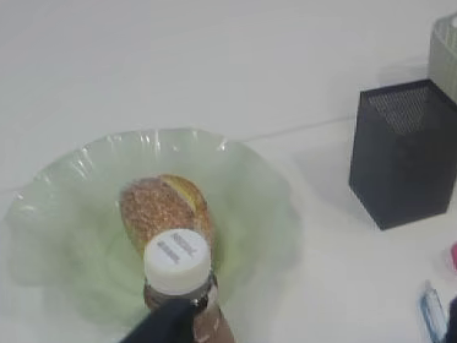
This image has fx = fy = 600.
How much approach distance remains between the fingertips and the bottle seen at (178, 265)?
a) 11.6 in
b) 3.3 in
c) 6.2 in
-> c
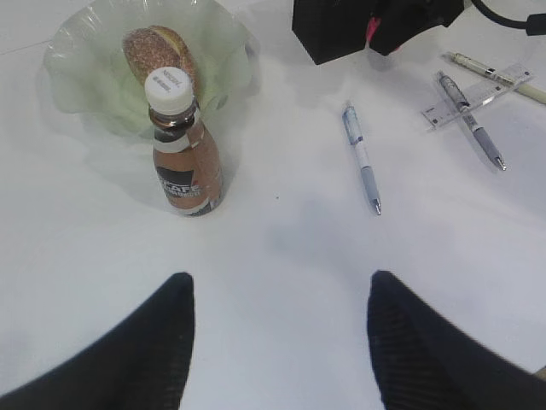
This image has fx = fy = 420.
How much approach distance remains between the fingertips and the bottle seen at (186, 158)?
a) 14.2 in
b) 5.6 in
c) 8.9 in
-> c
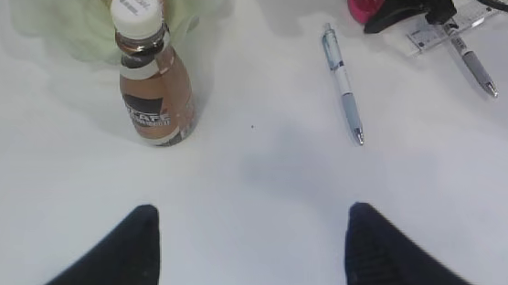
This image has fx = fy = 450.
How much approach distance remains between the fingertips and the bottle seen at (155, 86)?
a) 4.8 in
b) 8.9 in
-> b
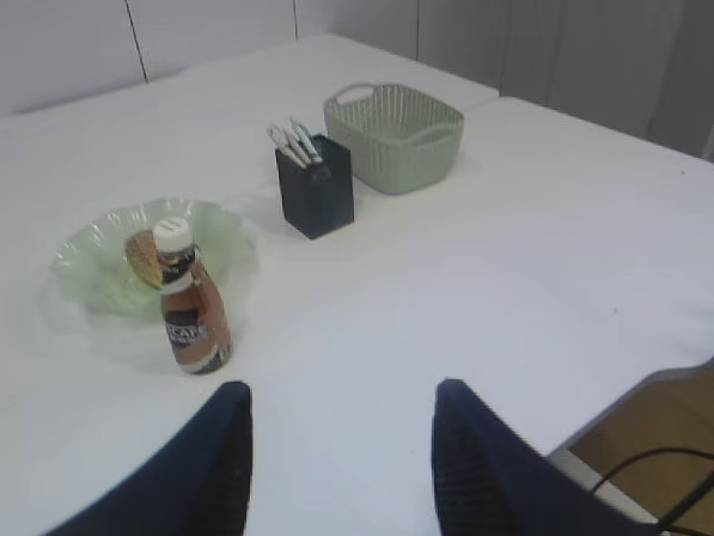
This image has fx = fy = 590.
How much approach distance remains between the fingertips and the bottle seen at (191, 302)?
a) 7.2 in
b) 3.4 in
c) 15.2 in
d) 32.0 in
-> c
